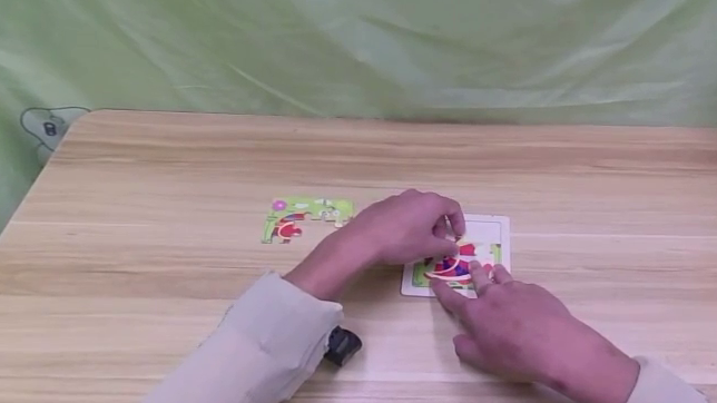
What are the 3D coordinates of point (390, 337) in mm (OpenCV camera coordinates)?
(31, 143, 501)

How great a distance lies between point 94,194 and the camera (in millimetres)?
644

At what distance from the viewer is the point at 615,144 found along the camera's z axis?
2.012ft

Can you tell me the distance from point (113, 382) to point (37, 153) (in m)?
0.394

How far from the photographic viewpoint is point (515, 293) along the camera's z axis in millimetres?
421

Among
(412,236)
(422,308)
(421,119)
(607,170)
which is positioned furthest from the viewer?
(421,119)

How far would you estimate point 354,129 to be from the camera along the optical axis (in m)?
0.664

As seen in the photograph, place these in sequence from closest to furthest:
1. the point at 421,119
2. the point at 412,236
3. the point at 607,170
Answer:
the point at 412,236 → the point at 607,170 → the point at 421,119

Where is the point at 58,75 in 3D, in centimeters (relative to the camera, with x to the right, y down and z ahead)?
(-34.6, -16.5, 67.8)

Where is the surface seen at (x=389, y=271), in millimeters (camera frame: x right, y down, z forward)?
(33, 80, 540)

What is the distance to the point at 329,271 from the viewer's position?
426 millimetres

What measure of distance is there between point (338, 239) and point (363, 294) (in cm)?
10.5

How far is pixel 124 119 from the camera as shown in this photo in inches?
27.64

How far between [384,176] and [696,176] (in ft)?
1.240

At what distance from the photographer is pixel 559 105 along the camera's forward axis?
0.607 metres

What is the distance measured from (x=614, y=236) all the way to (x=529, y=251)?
100 mm

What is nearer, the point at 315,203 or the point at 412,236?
the point at 412,236

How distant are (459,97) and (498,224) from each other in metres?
0.182

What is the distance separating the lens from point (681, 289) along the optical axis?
1.592ft

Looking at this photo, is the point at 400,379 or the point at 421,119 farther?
the point at 421,119

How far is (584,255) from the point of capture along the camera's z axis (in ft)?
1.712

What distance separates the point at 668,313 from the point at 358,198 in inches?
13.82
